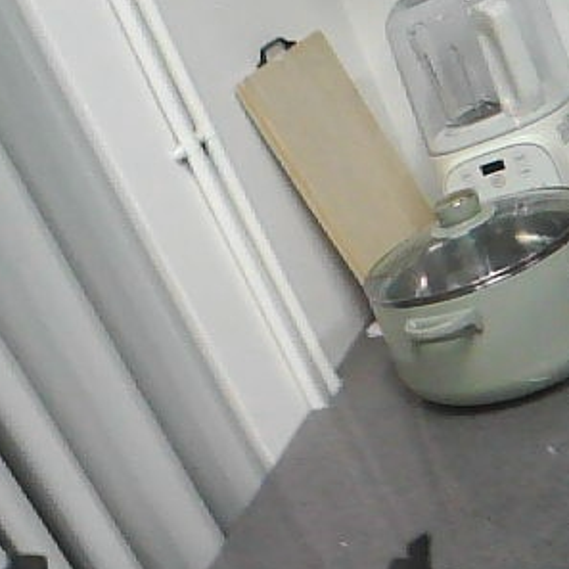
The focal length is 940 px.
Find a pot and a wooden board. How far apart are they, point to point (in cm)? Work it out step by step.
Pot: at (497, 301), depth ≈ 89.2 cm
Wooden board: at (301, 100), depth ≈ 131.6 cm
Offset across the image ≈ 33.7 cm
Depth offset = 131.6 − 89.2 = 42.4 cm
Distance = √(offset across the image² + depth offset²) = √(33.7² + 42.4²) = 54.2 cm
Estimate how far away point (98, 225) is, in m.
0.960
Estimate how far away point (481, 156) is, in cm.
128.3
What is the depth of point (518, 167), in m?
1.256
